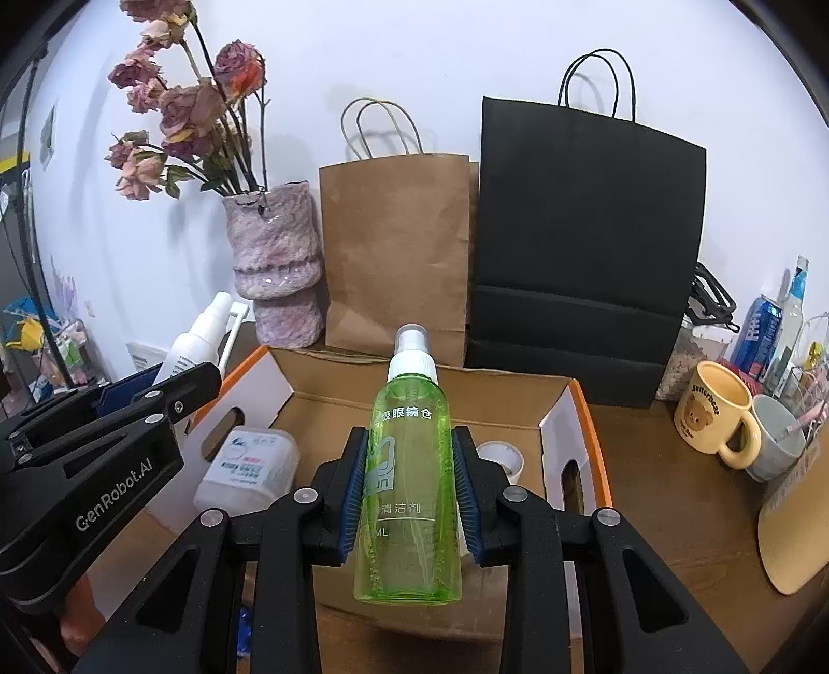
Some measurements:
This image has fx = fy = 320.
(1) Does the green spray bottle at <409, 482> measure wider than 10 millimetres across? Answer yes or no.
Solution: yes
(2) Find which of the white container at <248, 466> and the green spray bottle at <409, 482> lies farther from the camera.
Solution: the white container
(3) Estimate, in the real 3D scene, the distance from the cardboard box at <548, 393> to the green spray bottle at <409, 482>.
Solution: approximately 234 millimetres
